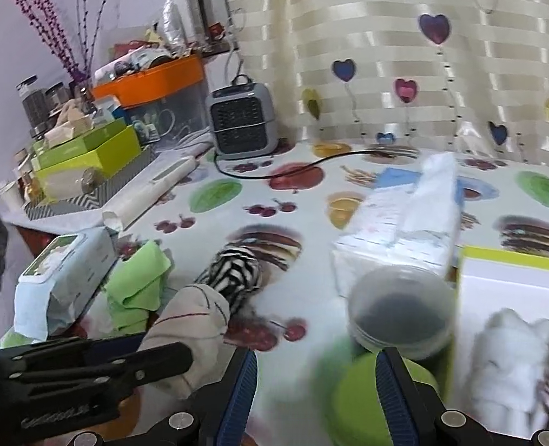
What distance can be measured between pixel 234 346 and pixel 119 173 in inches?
21.30

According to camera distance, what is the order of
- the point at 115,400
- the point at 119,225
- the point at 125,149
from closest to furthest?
1. the point at 115,400
2. the point at 119,225
3. the point at 125,149

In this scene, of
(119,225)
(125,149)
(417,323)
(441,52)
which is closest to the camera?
(417,323)

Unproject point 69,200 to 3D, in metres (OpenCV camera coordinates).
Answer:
(-0.431, -0.062, 0.603)

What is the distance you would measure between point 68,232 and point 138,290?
37.7 centimetres

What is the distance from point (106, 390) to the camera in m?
0.119

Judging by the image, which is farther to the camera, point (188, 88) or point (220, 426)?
point (188, 88)

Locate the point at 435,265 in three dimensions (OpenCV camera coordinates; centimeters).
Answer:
(10.7, 2.7, 20.3)

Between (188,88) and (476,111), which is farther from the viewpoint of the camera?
(188,88)

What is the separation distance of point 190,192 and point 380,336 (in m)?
0.426

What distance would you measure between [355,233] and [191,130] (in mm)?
721

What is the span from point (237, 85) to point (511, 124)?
0.518 meters

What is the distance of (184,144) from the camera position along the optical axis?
0.792 metres

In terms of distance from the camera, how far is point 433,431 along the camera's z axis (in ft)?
0.202

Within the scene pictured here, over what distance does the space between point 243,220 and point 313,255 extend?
12.2 centimetres

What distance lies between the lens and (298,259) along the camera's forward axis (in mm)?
330

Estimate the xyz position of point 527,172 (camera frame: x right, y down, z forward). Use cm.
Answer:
(37.3, -9.2, 39.2)

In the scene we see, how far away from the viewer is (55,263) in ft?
1.052

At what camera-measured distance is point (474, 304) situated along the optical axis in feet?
0.759

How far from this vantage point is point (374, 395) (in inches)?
5.49

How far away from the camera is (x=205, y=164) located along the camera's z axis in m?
0.630

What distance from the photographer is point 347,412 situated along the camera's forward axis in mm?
137

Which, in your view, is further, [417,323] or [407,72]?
[407,72]
